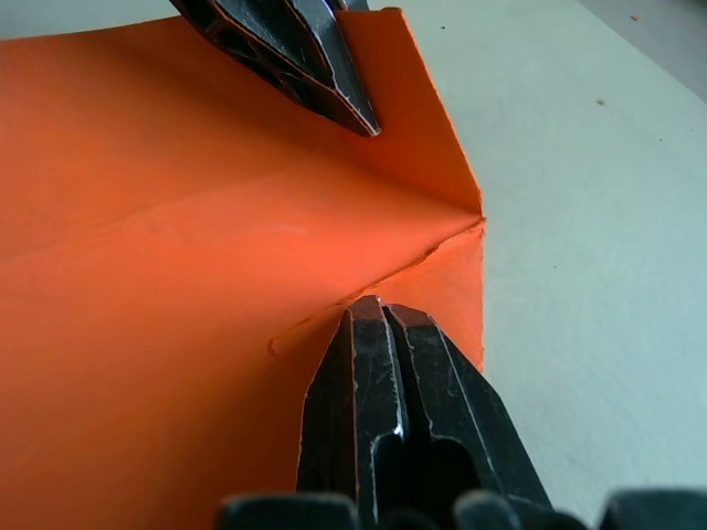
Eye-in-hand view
Prompt: How much distance lies between the surface at (x=108, y=230) and the surface at (x=620, y=384), point to point?
Response: 140 mm.

Prompt: Relative to the surface at (x=345, y=30), how far back does the surface at (x=624, y=258) sit?
Response: 27 mm.

Prompt: Please report the distance between the lens and the surface at (x=152, y=347).
Response: 94 mm.

